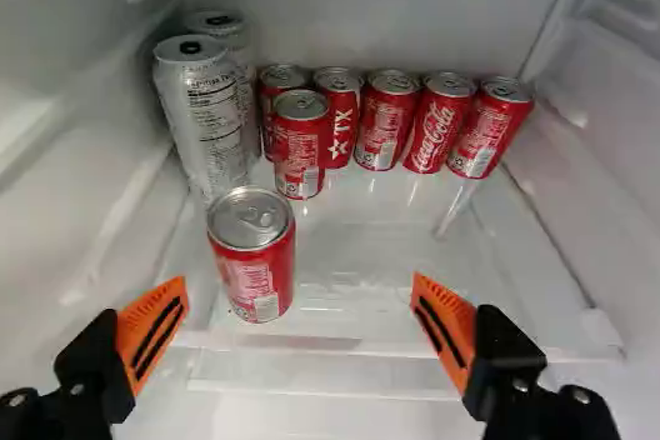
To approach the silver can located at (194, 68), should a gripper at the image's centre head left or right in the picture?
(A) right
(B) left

(B) left

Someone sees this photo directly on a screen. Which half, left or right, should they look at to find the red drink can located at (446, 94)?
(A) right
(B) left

(A) right

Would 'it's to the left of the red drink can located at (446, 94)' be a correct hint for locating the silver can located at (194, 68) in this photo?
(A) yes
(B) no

(A) yes

